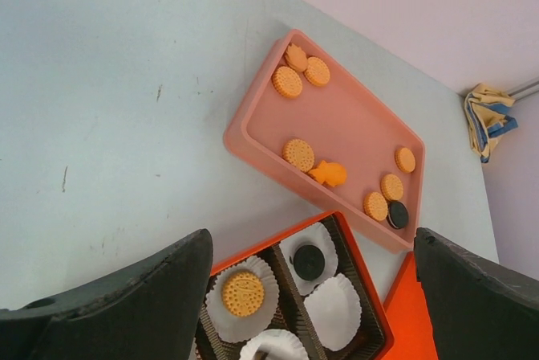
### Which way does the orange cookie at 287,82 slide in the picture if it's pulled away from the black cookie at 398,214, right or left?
left

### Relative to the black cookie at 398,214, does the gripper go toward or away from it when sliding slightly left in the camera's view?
away from

